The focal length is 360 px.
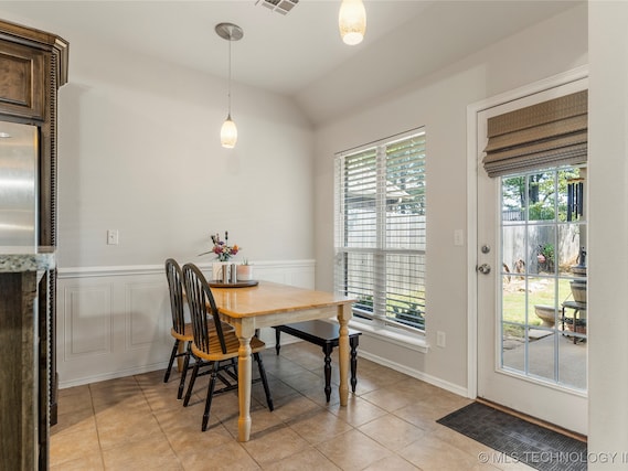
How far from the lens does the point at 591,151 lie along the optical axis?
4.55 ft

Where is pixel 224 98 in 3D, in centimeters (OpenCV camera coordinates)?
(-86, -132, 353)

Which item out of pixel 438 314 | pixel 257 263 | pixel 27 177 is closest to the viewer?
pixel 27 177

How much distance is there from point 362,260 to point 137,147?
2270 millimetres

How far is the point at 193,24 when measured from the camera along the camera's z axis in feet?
8.88

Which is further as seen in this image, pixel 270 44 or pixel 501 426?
pixel 270 44

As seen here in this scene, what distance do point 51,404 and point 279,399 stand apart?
4.50ft

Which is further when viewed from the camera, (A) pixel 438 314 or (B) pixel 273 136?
(B) pixel 273 136

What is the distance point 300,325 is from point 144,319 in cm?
134

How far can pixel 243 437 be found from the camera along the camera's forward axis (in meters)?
2.01

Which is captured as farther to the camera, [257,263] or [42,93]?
[257,263]

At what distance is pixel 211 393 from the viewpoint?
2.15 m

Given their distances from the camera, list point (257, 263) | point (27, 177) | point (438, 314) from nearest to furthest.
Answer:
point (27, 177) → point (438, 314) → point (257, 263)

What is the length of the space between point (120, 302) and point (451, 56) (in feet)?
10.5

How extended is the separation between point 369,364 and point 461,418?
43.5 inches

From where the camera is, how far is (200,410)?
2385 millimetres

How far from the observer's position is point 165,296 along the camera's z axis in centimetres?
319

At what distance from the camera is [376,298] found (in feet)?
11.2

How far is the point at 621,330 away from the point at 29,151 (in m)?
2.98

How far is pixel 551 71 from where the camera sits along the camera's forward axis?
6.86ft

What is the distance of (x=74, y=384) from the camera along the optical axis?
110 inches

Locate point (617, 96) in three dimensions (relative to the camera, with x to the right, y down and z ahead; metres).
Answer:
(1.13, -0.52, 1.31)

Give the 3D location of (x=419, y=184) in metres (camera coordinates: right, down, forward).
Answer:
(0.88, -0.42, 2.98)
